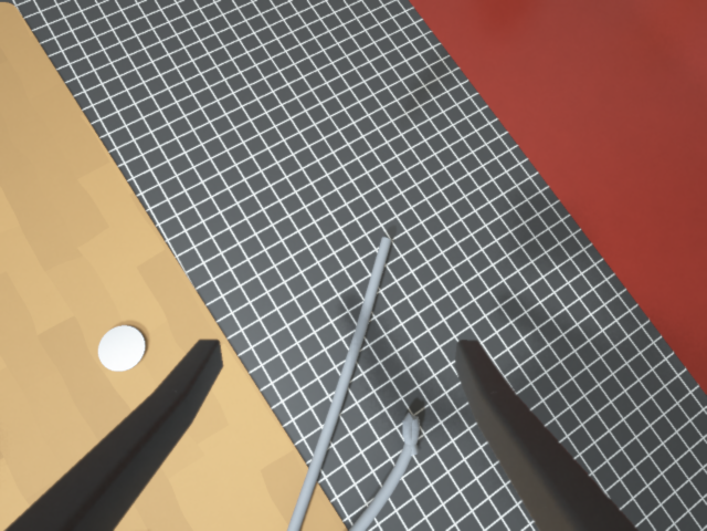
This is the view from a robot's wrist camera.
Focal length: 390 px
3D dist point x=681, y=499 to the coin at x=122, y=347: 279 millimetres
point x=634, y=95 camera depth: 1135 millimetres
real distance point x=362, y=169 to point x=53, y=185: 161 millimetres
depth to point x=646, y=128: 1112 millimetres
point x=203, y=10 depth (from camera): 231 millimetres
camera-to-coin at x=122, y=347 distance: 183 millimetres
sensor-to-point x=362, y=169 distance: 216 millimetres
